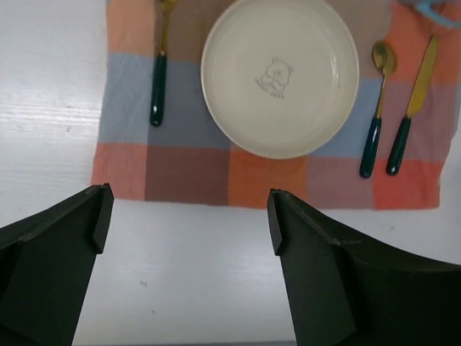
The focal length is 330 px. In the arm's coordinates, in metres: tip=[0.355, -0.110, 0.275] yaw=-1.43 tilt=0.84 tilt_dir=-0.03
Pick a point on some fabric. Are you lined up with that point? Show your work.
Fabric: at (179, 161)
Going straight down, the gripper lands at: (159, 159)
Error right in the image ≈ 0.025 m
Error up in the image ≈ -0.004 m
Image right, in the arm's axes = (cos(yaw), sin(yaw)) = (cos(-1.43), sin(-1.43)) = (0.140, -0.990)
Image up, in the arm's axes = (-sin(yaw), cos(yaw)) = (0.990, 0.140)
Move = error right × image right + error up × image up = 0.025 × (0.140, -0.990) + (-0.004) × (0.990, 0.140) = (0.000, -0.025) m
Target = tip + move = (0.355, -0.110) + (0.000, -0.025) = (0.355, -0.135) m
Length of the move = √(0.000² + (-0.025)²) = 0.025 m
Lined up (within 0.02 m)? 0.025 ≥ 0.02, so no
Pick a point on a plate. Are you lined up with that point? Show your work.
Plate: at (281, 70)
Going straight down, the gripper lands at: (159, 159)
Error right in the image ≈ 0.151 m
Error up in the image ≈ 0.111 m
Image right, in the arm's axes = (cos(yaw), sin(yaw)) = (cos(-1.43), sin(-1.43)) = (0.140, -0.990)
Image up, in the arm's axes = (-sin(yaw), cos(yaw)) = (0.990, 0.140)
Move = error right × image right + error up × image up = 0.151 × (0.140, -0.990) + 0.111 × (0.990, 0.140) = (0.131, -0.134) m
Target = tip + move = (0.355, -0.110) + (0.131, -0.134) = (0.486, -0.244) m
Length of the move = √(0.131² + (-0.134)²) = 0.187 m
Lined up (within 0.02 m)? 0.187 ≥ 0.02, so no
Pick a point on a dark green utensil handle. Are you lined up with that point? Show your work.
Dark green utensil handle: at (398, 149)
Going straight down, the gripper lands at: (159, 159)
Error right in the image ≈ 0.320 m
Error up in the image ≈ 0.012 m
Image right, in the arm's axes = (cos(yaw), sin(yaw)) = (cos(-1.43), sin(-1.43)) = (0.140, -0.990)
Image up, in the arm's axes = (-sin(yaw), cos(yaw)) = (0.990, 0.140)
Move = error right × image right + error up × image up = 0.320 × (0.140, -0.990) + 0.012 × (0.990, 0.140) = (0.057, -0.315) m
Target = tip + move = (0.355, -0.110) + (0.057, -0.315) = (0.412, -0.425) m
Length of the move = √(0.057² + (-0.315)²) = 0.320 m
Lined up (within 0.02 m)? 0.320 ≥ 0.02, so no
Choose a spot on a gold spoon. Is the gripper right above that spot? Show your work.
Gold spoon: at (383, 53)
Going straight down, the gripper lands at: (159, 159)
Error right in the image ≈ 0.290 m
Error up in the image ≈ 0.138 m
Image right, in the arm's axes = (cos(yaw), sin(yaw)) = (cos(-1.43), sin(-1.43)) = (0.140, -0.990)
Image up, in the arm's axes = (-sin(yaw), cos(yaw)) = (0.990, 0.140)
Move = error right × image right + error up × image up = 0.290 × (0.140, -0.990) + 0.138 × (0.990, 0.140) = (0.177, -0.268) m
Target = tip + move = (0.355, -0.110) + (0.177, -0.268) = (0.532, -0.378) m
Length of the move = √(0.177² + (-0.268)²) = 0.321 m
Lined up (within 0.02 m)? 0.321 ≥ 0.02, so no
